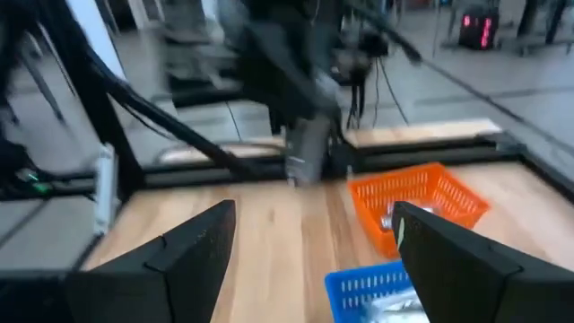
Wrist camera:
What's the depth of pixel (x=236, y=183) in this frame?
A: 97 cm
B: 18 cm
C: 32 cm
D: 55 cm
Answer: D
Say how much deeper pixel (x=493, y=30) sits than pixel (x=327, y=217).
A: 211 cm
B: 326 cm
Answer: B
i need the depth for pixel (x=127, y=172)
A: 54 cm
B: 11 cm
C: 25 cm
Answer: A
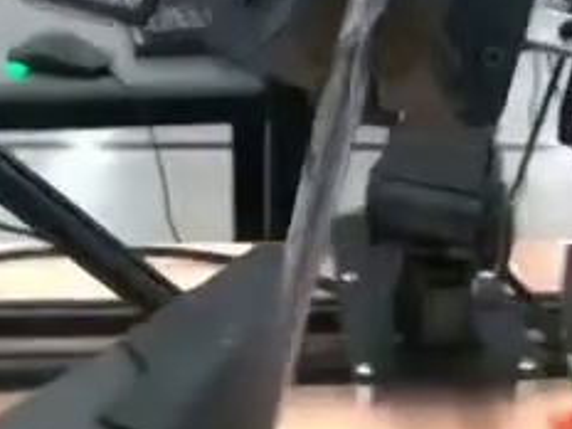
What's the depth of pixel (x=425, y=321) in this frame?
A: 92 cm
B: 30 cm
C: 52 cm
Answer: C
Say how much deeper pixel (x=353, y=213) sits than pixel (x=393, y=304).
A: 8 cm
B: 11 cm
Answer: B
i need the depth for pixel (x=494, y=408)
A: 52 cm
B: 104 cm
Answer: A
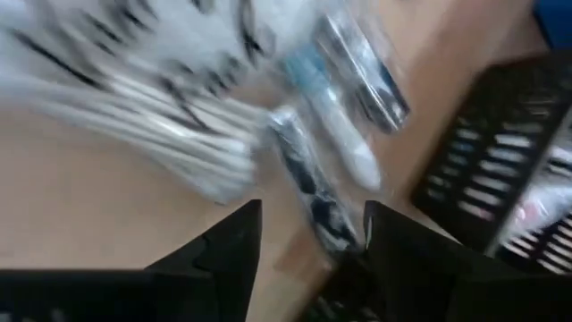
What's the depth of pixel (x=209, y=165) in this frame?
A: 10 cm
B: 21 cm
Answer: A
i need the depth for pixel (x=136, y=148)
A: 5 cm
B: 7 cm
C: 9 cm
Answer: C
